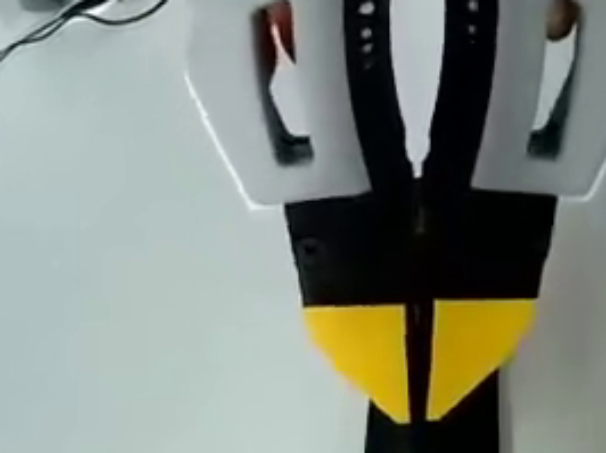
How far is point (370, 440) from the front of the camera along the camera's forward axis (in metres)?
0.13

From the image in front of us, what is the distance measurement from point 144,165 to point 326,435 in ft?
0.62

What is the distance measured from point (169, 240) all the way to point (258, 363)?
8.3 cm

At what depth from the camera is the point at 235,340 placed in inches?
6.89

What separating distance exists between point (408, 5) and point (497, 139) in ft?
0.98

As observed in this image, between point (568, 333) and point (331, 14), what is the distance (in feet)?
0.43

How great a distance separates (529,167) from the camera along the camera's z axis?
2.98 inches

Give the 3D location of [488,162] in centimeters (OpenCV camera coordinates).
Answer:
(3.1, -1.1, 7.7)

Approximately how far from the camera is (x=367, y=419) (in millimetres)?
140

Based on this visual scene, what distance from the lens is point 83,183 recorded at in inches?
11.01

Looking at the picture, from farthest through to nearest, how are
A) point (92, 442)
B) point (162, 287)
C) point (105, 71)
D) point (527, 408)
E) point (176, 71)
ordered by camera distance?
point (105, 71) > point (176, 71) > point (162, 287) > point (92, 442) > point (527, 408)

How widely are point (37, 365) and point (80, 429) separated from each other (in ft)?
0.16

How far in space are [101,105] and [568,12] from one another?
35.1 cm

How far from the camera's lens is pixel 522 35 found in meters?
0.06

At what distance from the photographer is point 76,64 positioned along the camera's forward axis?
0.44 metres

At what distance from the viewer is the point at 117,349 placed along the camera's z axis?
7.42 inches

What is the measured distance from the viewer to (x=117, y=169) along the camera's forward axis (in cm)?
27.6

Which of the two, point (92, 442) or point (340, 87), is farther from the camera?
point (92, 442)

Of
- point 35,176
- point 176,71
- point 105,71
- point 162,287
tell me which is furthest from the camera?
point 105,71

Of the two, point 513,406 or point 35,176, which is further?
point 35,176

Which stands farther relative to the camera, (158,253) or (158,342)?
(158,253)

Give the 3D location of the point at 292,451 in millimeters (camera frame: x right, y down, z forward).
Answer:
(-6, 70, 142)

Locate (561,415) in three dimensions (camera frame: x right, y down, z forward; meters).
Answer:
(0.078, 0.058, 0.124)
